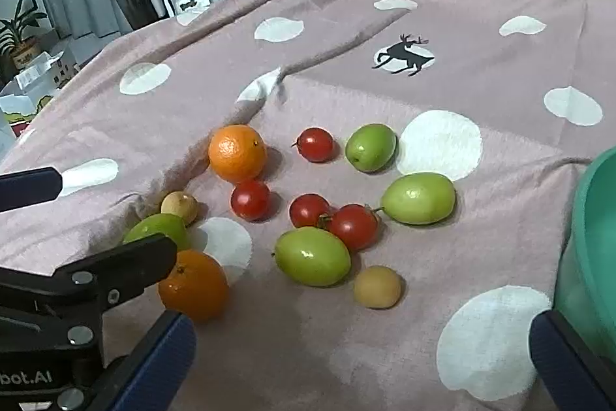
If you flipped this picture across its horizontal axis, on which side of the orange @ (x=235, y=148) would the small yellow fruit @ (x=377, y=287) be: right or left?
Right.
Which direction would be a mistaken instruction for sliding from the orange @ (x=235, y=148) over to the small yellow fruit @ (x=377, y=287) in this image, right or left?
Left.
